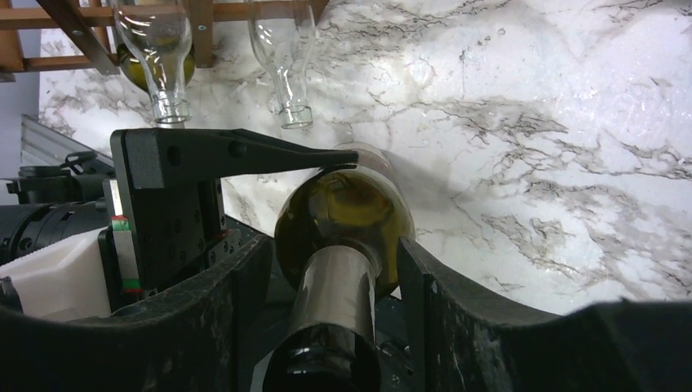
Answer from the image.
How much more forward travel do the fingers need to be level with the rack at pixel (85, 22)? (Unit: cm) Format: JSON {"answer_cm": 22.5}
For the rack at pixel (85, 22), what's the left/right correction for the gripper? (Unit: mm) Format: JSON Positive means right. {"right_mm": -218}
